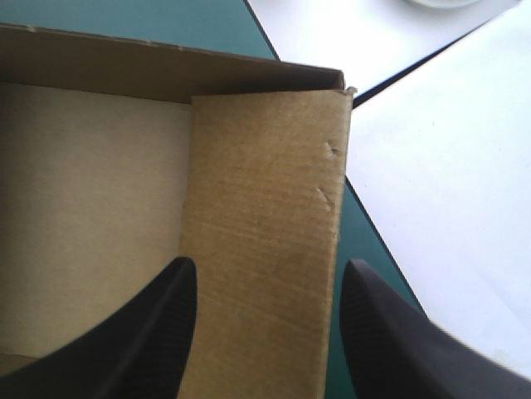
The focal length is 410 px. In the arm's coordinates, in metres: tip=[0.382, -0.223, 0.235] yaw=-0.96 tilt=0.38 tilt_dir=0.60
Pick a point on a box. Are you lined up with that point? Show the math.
Box: at (148, 153)
Where the gripper would land: (264, 230)
Gap right in the picture ~ -0.080 m
Gap up in the picture ~ 0.052 m
Picture right, in the arm's axes = (cos(yaw), sin(yaw)) = (cos(-0.96), sin(-0.96)) = (0.574, -0.819)
Picture up, in the arm's axes = (-sin(yaw), cos(yaw)) = (0.819, 0.574)
Move = gap right * picture right + gap up * picture up = -0.080 * (0.574, -0.819) + 0.052 * (0.819, 0.574) = (-0.003, 0.095) m
Goal = tip + move = (0.382, -0.223) + (-0.003, 0.095) = (0.379, -0.128) m
Length of the move = sqrt((-0.003)**2 + 0.095**2) = 0.095 m
Lined up (within 0.02 m)? 0.095 >= 0.02, so no
